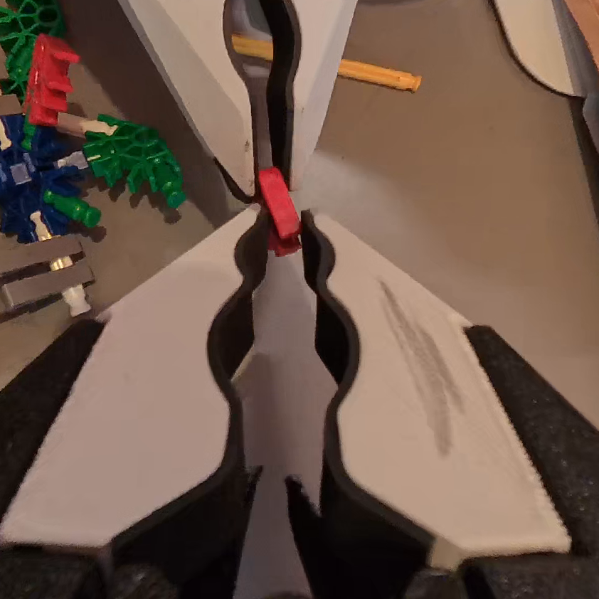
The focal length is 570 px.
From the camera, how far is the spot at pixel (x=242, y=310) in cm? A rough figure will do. 10 cm
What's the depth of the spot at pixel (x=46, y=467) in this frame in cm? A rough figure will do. 7 cm
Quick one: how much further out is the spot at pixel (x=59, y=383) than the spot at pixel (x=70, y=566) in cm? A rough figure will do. 2 cm
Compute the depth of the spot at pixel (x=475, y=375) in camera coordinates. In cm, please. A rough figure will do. 9 cm
